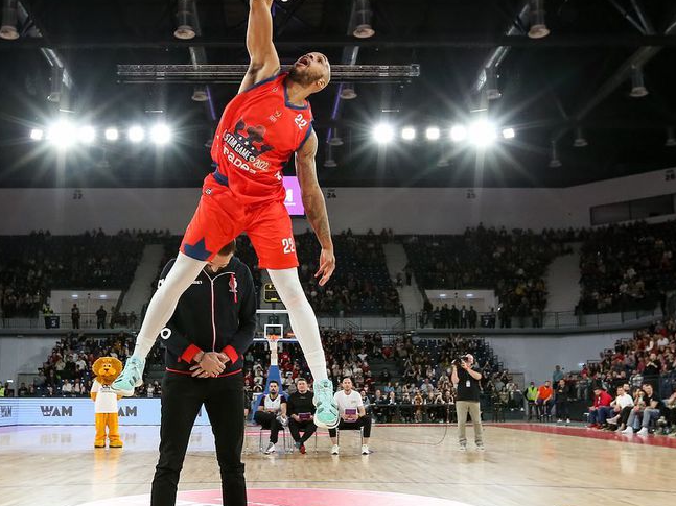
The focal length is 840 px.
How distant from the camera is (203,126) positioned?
86.5 ft

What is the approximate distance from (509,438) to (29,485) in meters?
13.1

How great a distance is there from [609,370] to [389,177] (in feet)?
43.9

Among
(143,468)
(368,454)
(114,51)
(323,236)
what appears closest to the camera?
(323,236)

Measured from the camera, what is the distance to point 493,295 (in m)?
37.4

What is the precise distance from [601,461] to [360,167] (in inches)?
926

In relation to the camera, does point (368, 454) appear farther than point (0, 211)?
No

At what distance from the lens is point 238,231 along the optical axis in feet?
15.5

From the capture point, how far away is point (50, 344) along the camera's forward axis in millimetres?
34540

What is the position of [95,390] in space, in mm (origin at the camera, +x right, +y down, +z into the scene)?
(-4944, 2808, 16884)

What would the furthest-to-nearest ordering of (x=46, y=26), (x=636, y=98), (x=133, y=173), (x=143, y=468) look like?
(x=133, y=173), (x=636, y=98), (x=46, y=26), (x=143, y=468)

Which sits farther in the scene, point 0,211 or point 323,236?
point 0,211

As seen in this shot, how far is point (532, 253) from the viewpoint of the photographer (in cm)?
3752

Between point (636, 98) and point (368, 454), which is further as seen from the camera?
point (636, 98)

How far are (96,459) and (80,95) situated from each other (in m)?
11.3

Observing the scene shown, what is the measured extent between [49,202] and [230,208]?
35.1m

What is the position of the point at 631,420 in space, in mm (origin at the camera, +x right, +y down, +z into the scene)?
(7224, 4138, 21658)

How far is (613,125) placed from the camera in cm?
2469

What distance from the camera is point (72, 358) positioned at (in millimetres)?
30859

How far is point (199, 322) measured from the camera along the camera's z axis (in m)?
4.89

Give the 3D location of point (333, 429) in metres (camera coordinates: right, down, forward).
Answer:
(-0.09, 3.17, 15.33)

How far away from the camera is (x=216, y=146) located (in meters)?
4.68

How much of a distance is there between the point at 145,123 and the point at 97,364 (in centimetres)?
1279
